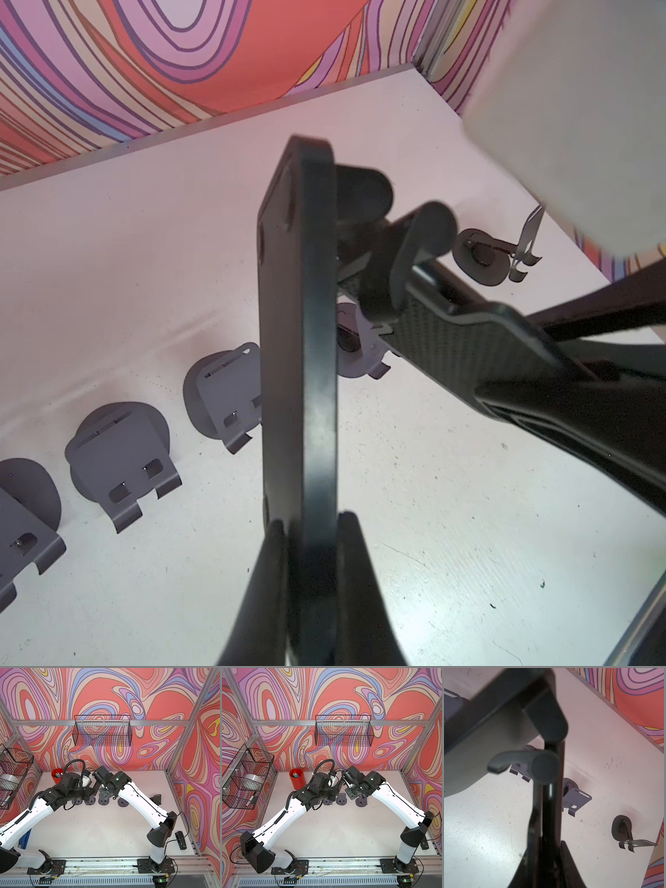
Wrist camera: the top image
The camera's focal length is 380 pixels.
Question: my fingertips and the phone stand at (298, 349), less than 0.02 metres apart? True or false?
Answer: False.

